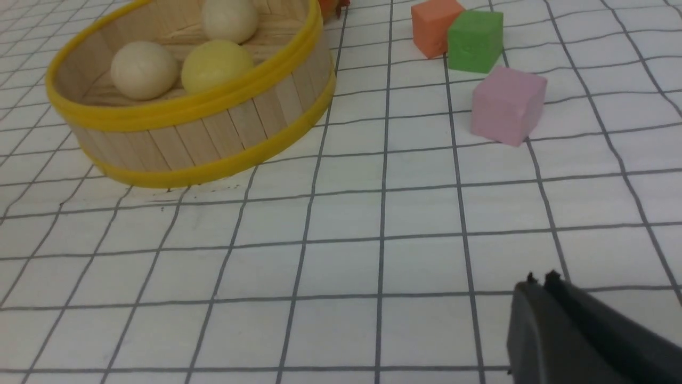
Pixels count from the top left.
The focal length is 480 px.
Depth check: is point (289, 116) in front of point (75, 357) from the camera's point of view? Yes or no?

No.

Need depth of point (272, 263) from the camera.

28.9 cm.

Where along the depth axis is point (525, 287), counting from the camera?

10.4 cm.

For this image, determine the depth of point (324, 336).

24.8 cm.

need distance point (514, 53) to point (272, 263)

27.0 cm.

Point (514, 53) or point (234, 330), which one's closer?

Point (234, 330).

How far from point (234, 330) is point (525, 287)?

19.2 cm.

